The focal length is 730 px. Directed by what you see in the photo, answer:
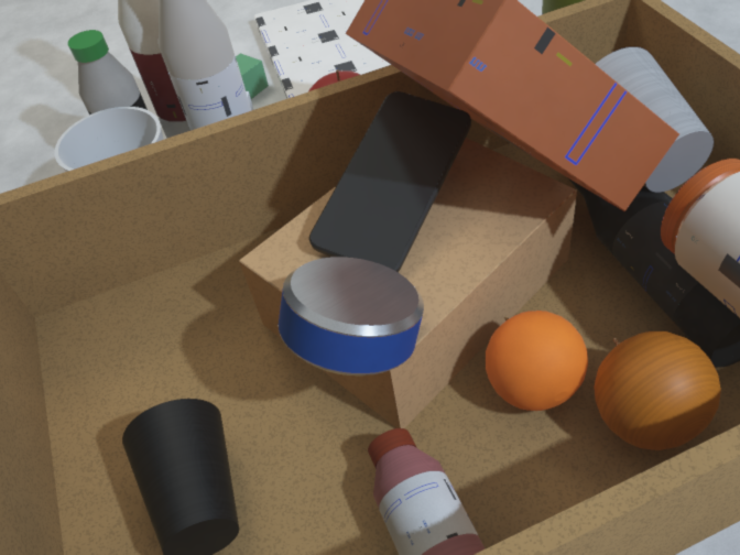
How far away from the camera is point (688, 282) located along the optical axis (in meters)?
0.496

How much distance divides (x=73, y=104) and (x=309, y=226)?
0.443m

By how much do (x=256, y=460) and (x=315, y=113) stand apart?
0.274 m

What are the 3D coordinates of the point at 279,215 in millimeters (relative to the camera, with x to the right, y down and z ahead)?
(-80, -55, 647)

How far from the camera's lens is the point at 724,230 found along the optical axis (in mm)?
425

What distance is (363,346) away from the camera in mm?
402

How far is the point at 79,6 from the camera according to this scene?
0.991 m

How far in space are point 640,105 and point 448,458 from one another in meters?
0.260

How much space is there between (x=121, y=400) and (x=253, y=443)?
4.52 inches

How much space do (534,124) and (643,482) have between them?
0.207 metres

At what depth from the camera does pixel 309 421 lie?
1.715 ft

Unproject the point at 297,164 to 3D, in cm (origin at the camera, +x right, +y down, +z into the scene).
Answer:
(-6.1, -9.6, 61.7)

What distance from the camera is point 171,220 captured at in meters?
0.607

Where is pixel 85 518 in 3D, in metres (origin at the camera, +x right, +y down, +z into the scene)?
(-0.191, 0.162, 0.496)

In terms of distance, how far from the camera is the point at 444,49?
41.8 centimetres

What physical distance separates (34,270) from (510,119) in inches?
15.68

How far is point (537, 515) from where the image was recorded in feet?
1.497

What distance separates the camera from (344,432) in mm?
513
